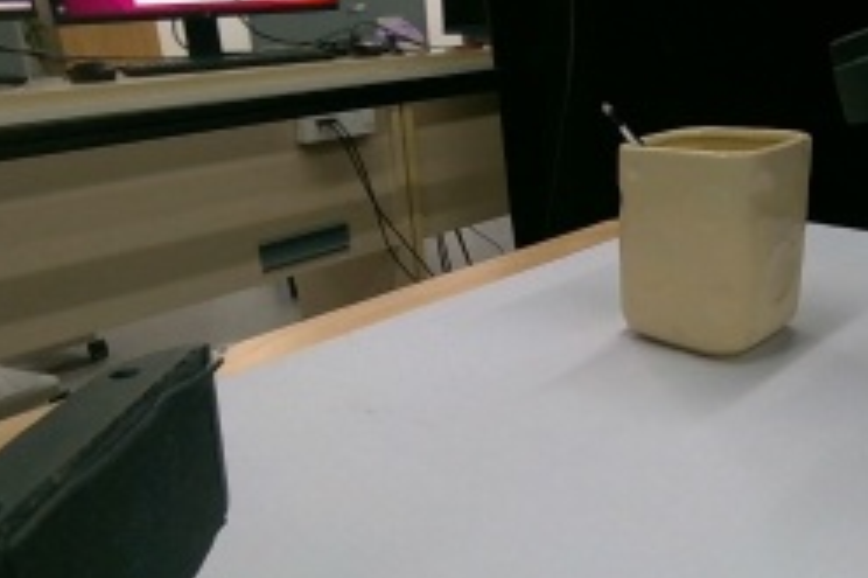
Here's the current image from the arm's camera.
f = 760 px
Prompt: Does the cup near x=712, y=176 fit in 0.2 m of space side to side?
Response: yes

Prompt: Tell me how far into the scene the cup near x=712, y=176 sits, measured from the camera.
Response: roughly 0.368 m

